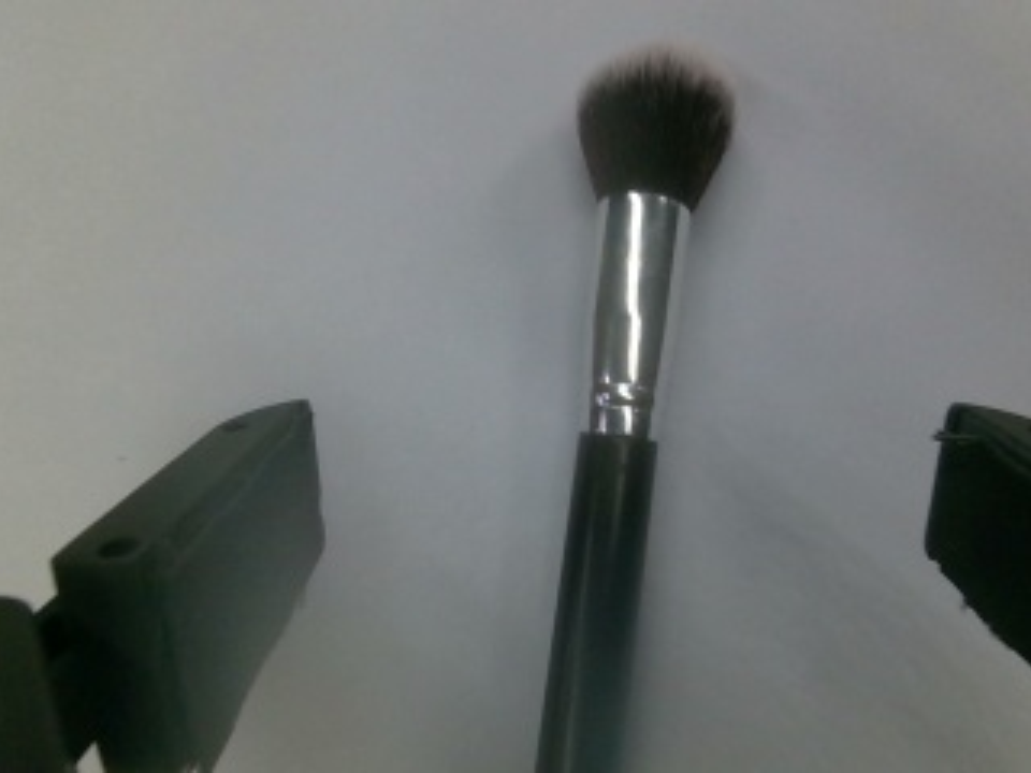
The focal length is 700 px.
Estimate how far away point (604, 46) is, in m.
0.174
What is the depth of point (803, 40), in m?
0.169
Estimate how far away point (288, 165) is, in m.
0.178
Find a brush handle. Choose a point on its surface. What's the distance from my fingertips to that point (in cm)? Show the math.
Where the fingertips would meet: pixel (614, 426), depth ≈ 11.2 cm
Brush handle: pixel (613, 465), depth ≈ 14.1 cm
Forward = object depth − fingertip depth = 14.1 − 11.2 = 2.9 cm
Right of the fingertips ≈ 0.2 cm
Down from the fingertips ≈ 1.0 cm
Straight-line distance = √(forward² + right² + down²) = √(2.9² + 0.2² + 1.0²) = 3.1 cm
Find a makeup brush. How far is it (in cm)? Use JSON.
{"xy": [658, 98], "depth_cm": 14.3}
